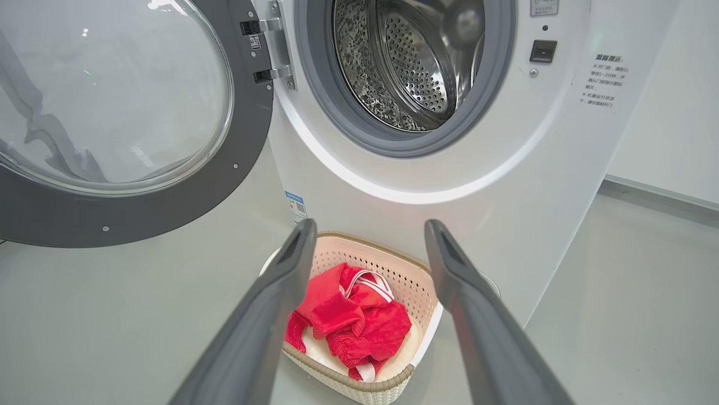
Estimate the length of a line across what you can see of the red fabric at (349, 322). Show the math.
Physical span ~ 15.3 cm
Endpoints: (332, 354), (375, 276)
Span in pixels = sqrt((375 - 332)**2 + (354 - 276)**2) = 89 px
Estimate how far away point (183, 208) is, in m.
0.42
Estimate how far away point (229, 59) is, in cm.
39.1
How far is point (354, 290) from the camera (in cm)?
49.5
